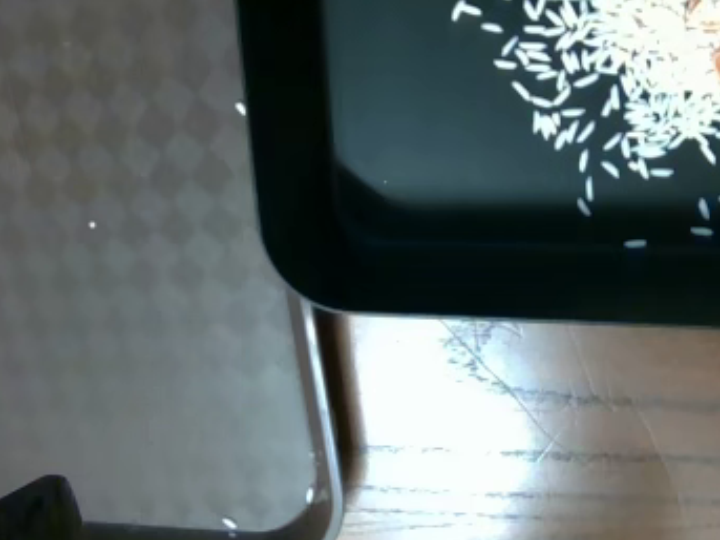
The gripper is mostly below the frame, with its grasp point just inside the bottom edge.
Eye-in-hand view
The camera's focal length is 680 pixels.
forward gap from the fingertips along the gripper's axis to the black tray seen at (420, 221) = 140 millimeters
